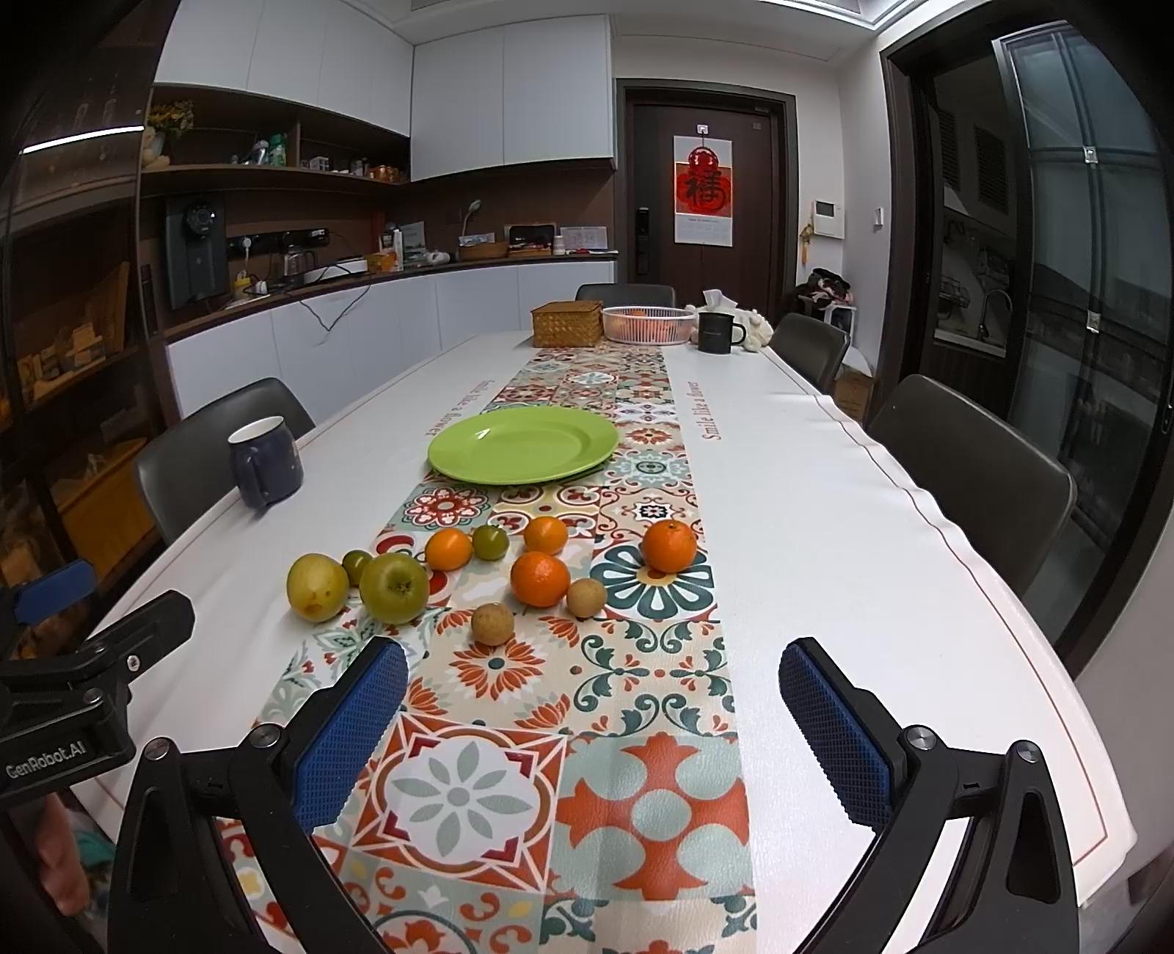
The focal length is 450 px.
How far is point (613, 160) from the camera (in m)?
1.660
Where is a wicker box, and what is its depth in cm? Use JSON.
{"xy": [560, 323], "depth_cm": 102.7}
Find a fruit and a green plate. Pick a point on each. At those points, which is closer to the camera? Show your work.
Fruit: pixel (315, 581), depth ~ 26.2 cm
Green plate: pixel (511, 445), depth ~ 52.5 cm
Compare the depths: 26.2 < 52.5
Closer: fruit
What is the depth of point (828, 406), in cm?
67.5
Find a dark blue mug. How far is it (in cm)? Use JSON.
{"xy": [266, 465], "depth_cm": 40.4}
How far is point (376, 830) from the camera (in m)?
0.158
